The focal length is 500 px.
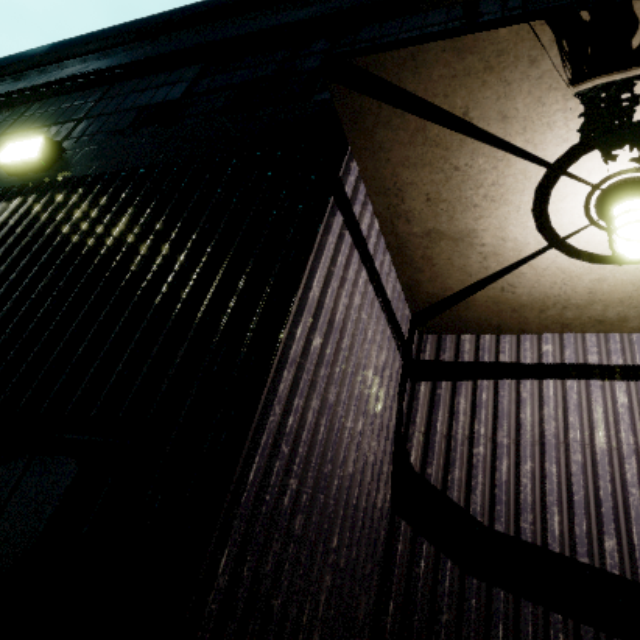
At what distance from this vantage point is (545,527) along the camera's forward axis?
3.16 m

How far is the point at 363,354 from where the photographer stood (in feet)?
10.3

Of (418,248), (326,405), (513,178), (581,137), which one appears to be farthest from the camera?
(418,248)

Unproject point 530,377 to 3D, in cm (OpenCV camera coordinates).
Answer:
(166, 45, 379)

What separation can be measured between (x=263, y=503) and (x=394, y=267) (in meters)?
2.20

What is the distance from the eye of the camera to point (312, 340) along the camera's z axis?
2.49m

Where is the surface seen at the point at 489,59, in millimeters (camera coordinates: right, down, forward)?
(837, -1277, 2346)

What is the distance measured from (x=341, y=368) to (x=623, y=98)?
194 cm

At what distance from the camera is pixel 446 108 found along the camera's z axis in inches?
103

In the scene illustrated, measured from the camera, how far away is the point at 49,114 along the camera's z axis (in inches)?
223

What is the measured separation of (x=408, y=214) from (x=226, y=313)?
1507 mm

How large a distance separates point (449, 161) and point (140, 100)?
351 centimetres

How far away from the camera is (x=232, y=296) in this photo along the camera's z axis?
251cm

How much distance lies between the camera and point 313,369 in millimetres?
2505

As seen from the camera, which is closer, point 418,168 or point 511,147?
point 511,147

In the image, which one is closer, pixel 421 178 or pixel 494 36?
pixel 494 36

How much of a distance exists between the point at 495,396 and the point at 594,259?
1.27 metres

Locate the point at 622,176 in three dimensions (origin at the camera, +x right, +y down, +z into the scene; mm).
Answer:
(1710, -810, 2651)

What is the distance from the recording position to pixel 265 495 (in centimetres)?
209

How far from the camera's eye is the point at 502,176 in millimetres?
2864

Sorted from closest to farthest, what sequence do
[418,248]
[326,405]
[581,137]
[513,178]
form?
1. [581,137]
2. [326,405]
3. [513,178]
4. [418,248]

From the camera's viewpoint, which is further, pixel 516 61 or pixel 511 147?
pixel 511 147

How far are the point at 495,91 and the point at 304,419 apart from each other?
192cm
